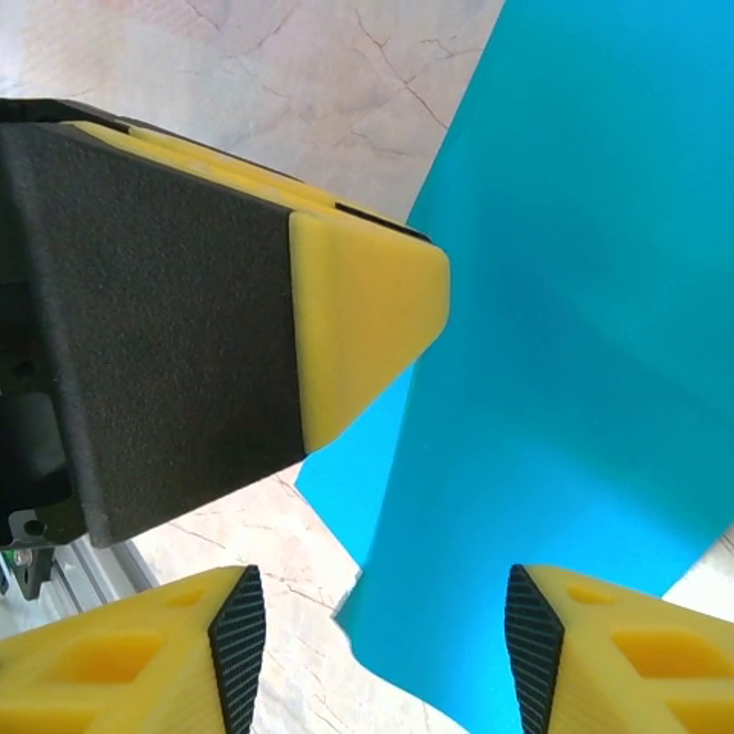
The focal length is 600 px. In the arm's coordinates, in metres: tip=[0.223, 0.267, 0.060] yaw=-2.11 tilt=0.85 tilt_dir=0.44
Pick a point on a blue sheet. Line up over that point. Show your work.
Blue sheet: at (646, 199)
Where the gripper would land: (546, 525)
Gap right in the image ≈ 0.022 m
Gap up in the image ≈ 0.065 m
Image right, in the arm's axes = (cos(yaw), sin(yaw)) = (cos(-2.11), sin(-2.11)) = (-0.513, -0.858)
Image up, in the arm's axes = (-sin(yaw), cos(yaw)) = (0.858, -0.513)
Move = gap right · image right + gap up · image up = 0.022 · (-0.513, -0.858) + 0.065 · (0.858, -0.513) = (0.044, -0.052) m
Target = tip + move = (0.223, 0.267) + (0.044, -0.052) = (0.267, 0.215) m
Distance to move = √(0.044² + (-0.052)²) = 0.068 m
Already lined up (within 0.02 m)? 0.068 ≥ 0.02, so no
